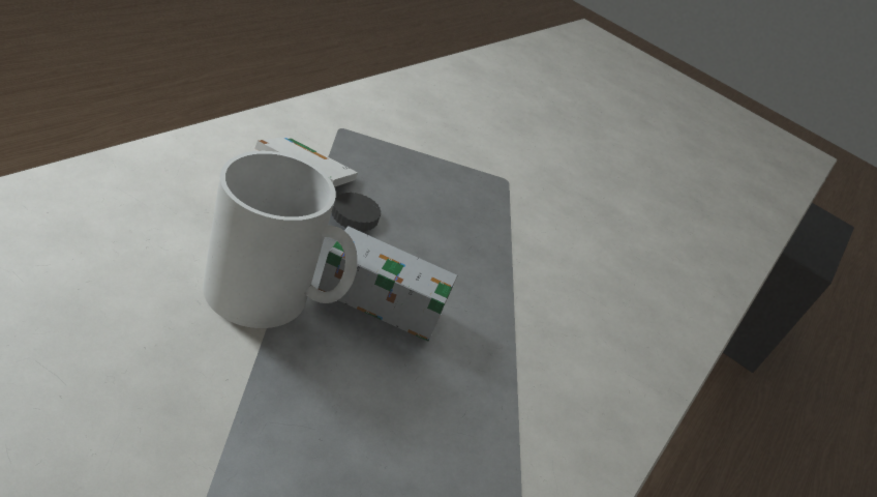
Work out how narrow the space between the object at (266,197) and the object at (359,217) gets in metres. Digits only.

0.094

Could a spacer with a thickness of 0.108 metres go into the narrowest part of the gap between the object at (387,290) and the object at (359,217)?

no

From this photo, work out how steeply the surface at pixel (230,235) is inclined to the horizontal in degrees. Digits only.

90

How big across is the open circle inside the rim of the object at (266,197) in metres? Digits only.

0.082

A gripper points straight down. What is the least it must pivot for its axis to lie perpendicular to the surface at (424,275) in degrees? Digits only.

0

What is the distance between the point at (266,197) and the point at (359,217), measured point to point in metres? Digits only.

0.140

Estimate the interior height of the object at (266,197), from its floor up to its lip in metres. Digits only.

0.113

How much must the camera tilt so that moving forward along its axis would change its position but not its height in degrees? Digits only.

36

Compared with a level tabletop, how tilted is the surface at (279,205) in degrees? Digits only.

90

